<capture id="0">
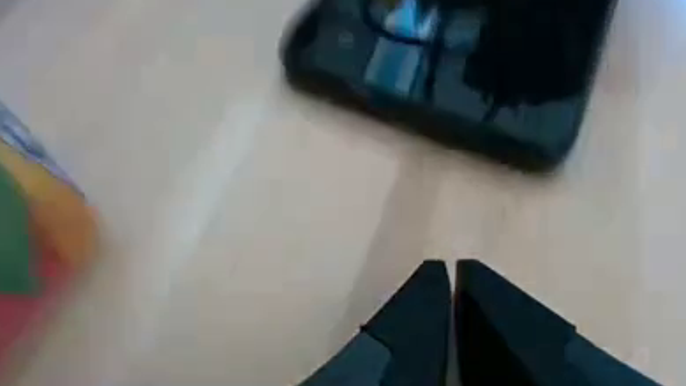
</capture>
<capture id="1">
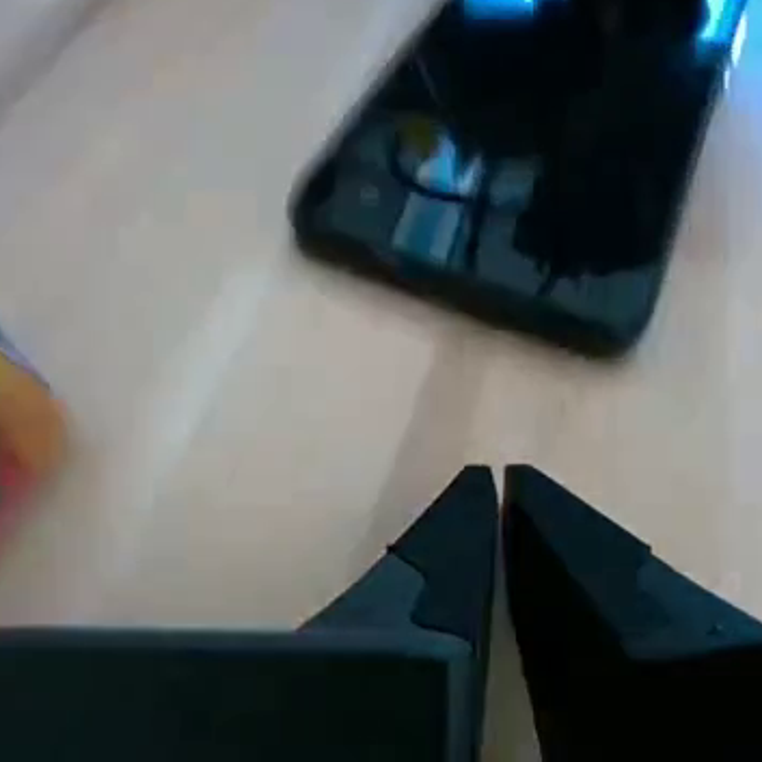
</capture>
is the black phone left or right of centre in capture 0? right
